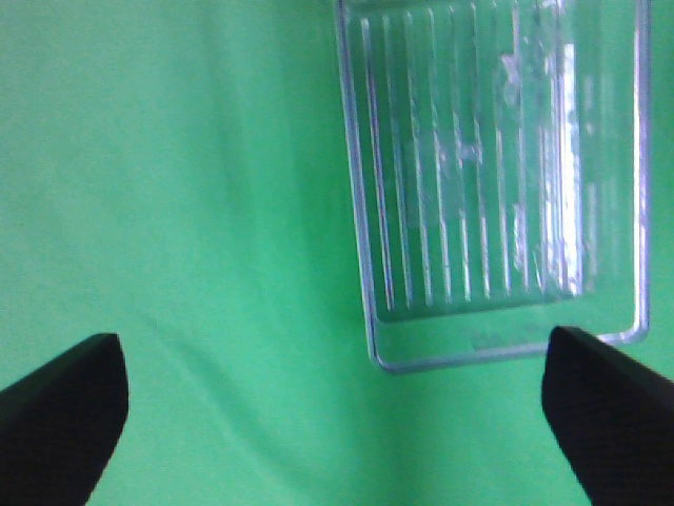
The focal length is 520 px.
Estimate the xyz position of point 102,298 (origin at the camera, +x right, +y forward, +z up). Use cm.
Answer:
(-12.7, 28.6, -3.8)

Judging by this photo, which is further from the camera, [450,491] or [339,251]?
[450,491]

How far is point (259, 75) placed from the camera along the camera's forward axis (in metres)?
0.270

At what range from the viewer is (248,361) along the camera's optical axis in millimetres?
296

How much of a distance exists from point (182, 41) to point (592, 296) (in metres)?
0.264

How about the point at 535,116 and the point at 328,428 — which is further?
the point at 328,428

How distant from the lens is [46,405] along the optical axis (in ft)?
0.293

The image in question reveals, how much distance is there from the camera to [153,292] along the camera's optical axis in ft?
0.941

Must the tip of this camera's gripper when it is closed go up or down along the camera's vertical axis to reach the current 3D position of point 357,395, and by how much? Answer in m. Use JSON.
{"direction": "down", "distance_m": 0.065}

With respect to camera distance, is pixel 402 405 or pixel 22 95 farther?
pixel 402 405

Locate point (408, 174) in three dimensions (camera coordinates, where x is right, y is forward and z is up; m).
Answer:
(0.040, 0.282, 0.030)

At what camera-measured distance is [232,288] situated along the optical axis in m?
0.289

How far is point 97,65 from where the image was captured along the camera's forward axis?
10.44 inches

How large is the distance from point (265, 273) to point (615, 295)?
200 millimetres

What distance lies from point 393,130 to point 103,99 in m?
0.150

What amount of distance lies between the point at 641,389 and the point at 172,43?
0.829ft

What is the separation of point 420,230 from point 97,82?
0.608 ft

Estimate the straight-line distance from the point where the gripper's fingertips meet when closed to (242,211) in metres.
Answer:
0.174

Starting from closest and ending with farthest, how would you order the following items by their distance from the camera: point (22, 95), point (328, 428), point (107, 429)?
point (107, 429), point (22, 95), point (328, 428)

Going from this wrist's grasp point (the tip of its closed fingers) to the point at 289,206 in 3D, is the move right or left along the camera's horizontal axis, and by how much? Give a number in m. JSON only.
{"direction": "left", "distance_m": 0.025}

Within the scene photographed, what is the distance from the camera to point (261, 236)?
0.285m

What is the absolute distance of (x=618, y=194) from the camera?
0.291 m

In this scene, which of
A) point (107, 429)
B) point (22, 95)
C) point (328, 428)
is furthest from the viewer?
point (328, 428)

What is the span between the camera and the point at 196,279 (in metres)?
0.287

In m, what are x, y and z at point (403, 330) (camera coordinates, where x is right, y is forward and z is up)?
(0.040, 0.298, -0.058)

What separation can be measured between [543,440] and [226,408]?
7.46 inches

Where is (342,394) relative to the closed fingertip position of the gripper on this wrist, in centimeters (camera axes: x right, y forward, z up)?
(0.5, 18.2, -6.4)
